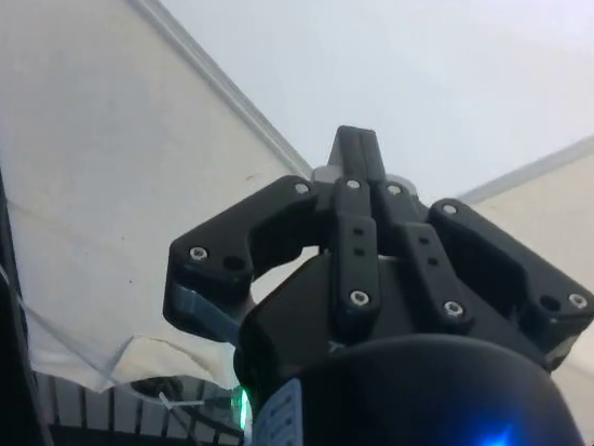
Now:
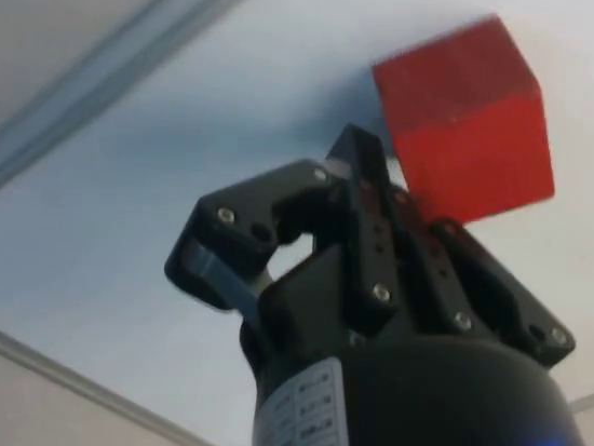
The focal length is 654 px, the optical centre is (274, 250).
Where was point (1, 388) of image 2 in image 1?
[126, 56]
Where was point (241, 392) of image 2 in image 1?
[321, 83]
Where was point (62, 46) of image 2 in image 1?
out of view
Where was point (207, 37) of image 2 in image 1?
out of view
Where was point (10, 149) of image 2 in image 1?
out of view
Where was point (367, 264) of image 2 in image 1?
moved
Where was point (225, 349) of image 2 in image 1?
[313, 22]
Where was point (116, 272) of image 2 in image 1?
out of view
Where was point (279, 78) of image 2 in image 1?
out of view
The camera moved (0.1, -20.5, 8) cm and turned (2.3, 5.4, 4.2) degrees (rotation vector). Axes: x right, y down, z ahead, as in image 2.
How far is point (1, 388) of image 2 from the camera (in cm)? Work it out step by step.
Match in image 1: (126, 56)
Lens distortion: small
With the camera's turn undone = (126, 56) rotated by (-2.3, -5.4, -4.2) degrees = (48, 93)
Disparity in y = 93 − 388 = -295 px
Pixels from centre = 93 − 250 = -157 px
Depth = (focal length × move down − pixels from centre × move ahead) ÷ disparity = (654 × (-20.5) − (-157) × 8) ÷ (-295) = (-13407 − (-1256)) ÷ (-295) = -12151 ÷ (-295) = 41.2 cm
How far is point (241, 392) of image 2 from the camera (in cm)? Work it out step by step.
Match in image 1: (321, 83)
Lens distortion: small
With the camera's turn undone = (321, 83) rotated by (-2.3, -5.4, -4.2) degrees = (248, 110)
Disparity in y = 110 − 392 = -282 px
Pixels from centre = 110 − 250 = -140 px
Depth = (focal length × move down − pixels from centre × move ahead) ÷ disparity = (654 × (-20.5) − (-140) × 8) ÷ (-282) = (-13407 − (-1120)) ÷ (-282) = -12287 ÷ (-282) = 43.6 cm
